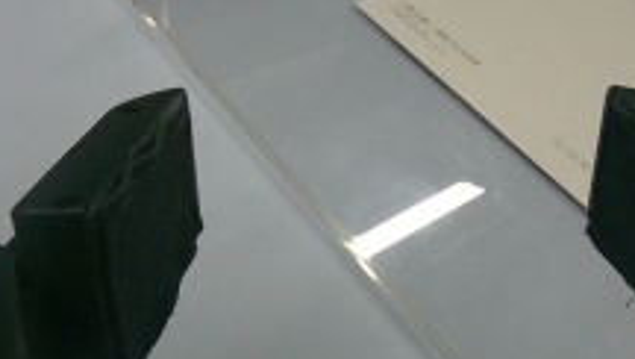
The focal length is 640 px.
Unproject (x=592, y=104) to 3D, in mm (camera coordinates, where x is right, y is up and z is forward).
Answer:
(100, 27, 226)

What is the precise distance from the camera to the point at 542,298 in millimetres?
173

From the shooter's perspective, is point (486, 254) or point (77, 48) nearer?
point (486, 254)

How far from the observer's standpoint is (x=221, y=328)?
0.16 metres

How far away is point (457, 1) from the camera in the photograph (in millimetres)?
259

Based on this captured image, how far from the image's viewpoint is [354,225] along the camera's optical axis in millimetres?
183

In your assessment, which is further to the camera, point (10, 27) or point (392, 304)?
point (10, 27)

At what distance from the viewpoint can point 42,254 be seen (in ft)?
0.24

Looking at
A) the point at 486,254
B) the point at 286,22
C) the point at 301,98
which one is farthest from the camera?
the point at 286,22

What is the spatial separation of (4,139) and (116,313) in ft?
0.44

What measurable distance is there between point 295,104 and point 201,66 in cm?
3.6

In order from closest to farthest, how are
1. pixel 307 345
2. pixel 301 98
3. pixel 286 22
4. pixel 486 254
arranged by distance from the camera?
pixel 307 345 < pixel 486 254 < pixel 301 98 < pixel 286 22

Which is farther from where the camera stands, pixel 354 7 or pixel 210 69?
pixel 354 7

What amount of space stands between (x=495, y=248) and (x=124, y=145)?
126mm

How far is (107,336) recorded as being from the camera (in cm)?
7.7

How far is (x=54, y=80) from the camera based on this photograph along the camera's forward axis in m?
0.21

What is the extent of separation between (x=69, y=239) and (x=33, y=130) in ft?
0.45

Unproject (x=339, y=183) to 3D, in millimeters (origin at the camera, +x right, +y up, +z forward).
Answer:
(7, -1, 193)

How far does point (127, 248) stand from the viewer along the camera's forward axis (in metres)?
0.08

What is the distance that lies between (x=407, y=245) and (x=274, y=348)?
0.157 feet

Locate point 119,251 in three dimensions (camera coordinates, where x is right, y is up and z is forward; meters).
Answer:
(-0.023, -0.008, 0.077)

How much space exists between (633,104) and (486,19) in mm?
170

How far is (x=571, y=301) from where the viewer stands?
17.3 centimetres
